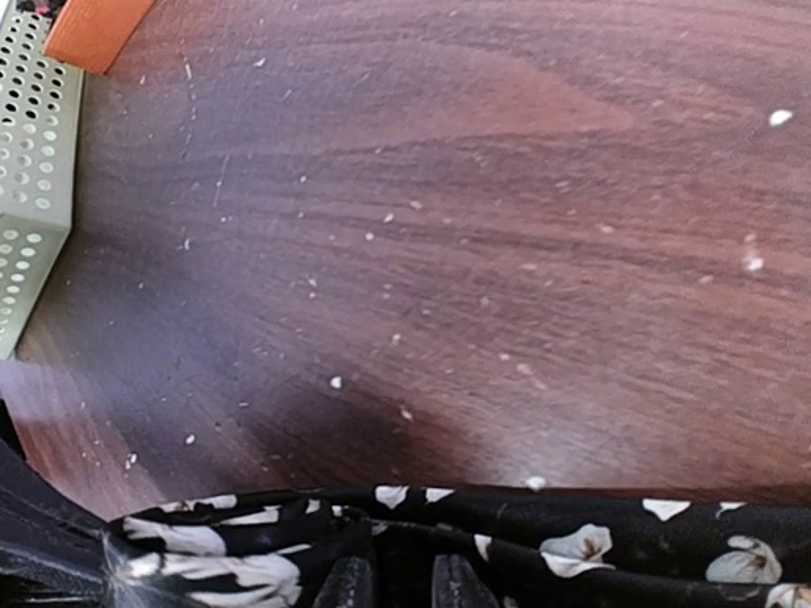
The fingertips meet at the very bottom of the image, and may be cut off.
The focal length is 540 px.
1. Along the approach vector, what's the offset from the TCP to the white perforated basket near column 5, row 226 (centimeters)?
That'd be 18.2 centimeters.
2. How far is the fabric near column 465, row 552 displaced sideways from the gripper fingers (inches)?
It comes to 0.5 inches right.
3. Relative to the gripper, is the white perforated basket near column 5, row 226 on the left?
yes
